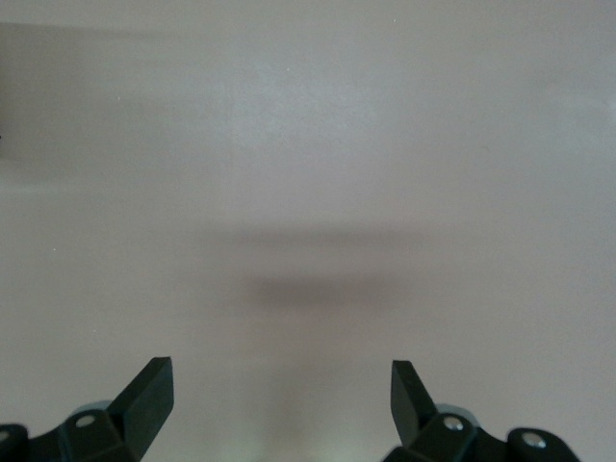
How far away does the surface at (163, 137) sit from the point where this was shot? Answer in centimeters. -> about 53.4 cm
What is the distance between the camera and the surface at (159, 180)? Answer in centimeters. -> about 54.5 cm
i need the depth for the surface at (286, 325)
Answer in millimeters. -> about 591 mm
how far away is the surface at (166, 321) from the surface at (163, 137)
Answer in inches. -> about 11.2 in
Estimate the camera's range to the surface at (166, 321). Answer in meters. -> about 0.585 m
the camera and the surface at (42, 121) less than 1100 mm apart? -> yes
